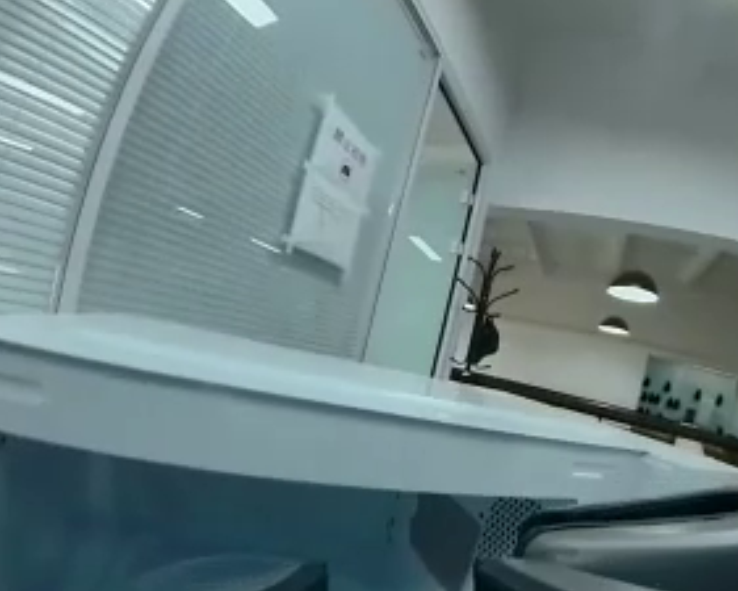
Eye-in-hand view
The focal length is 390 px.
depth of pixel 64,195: 62.2cm.
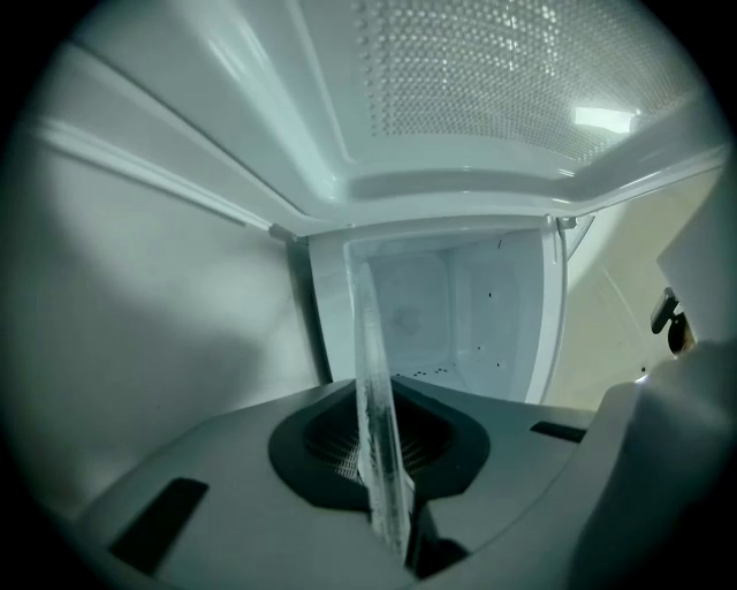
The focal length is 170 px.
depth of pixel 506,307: 19.7cm.
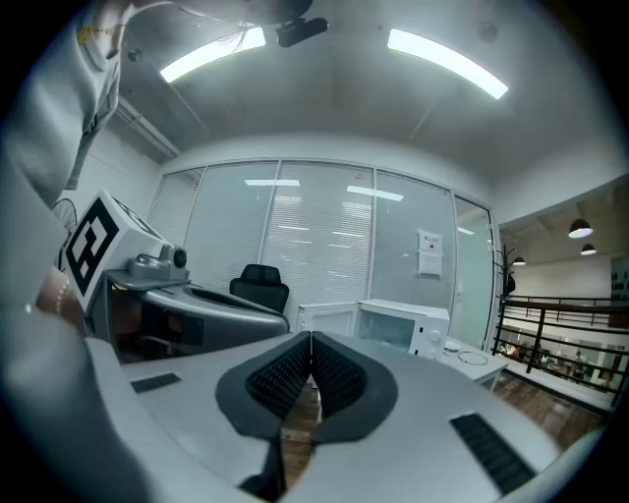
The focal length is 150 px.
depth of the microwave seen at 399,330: 77.0cm.
